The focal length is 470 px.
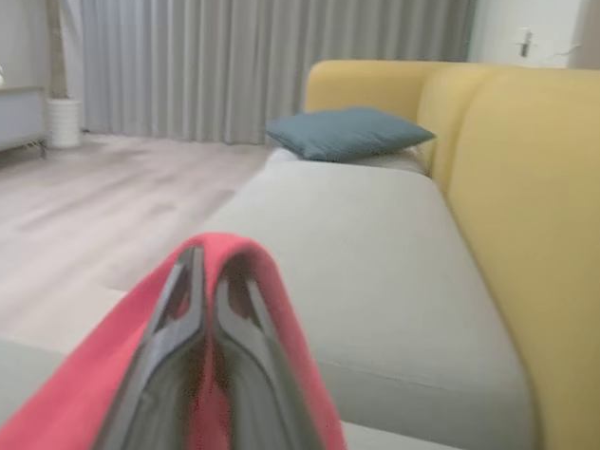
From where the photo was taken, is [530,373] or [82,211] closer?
[530,373]

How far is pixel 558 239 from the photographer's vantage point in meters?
0.669

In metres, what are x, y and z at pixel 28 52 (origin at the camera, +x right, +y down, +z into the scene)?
(-1.943, -1.253, 3.056)

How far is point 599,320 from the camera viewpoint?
0.543 m

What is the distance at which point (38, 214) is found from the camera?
6.319 feet

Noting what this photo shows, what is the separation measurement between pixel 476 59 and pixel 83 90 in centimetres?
301.5

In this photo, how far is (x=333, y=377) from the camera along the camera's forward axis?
1.956 ft

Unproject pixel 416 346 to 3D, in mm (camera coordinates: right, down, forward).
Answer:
(142, 153, 630)

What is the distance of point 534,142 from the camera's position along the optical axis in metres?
0.855

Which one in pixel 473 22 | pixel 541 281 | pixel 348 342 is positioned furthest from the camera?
pixel 473 22

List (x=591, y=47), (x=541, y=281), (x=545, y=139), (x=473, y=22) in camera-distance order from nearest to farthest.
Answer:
(x=541, y=281)
(x=545, y=139)
(x=591, y=47)
(x=473, y=22)

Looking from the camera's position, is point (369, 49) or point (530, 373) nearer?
point (530, 373)

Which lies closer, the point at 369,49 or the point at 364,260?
the point at 364,260

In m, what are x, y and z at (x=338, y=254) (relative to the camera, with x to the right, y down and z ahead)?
(0.062, 0.052, 0.837)

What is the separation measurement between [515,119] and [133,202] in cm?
167.5

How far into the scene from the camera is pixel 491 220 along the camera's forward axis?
99.5cm

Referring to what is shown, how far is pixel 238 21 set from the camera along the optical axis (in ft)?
11.527

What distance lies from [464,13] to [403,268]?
3.031 metres

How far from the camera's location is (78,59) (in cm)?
366.7

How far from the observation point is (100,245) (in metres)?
1.664

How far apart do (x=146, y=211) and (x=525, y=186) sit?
1616 millimetres

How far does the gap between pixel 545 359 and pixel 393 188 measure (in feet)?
2.474

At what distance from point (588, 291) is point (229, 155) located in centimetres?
293.1
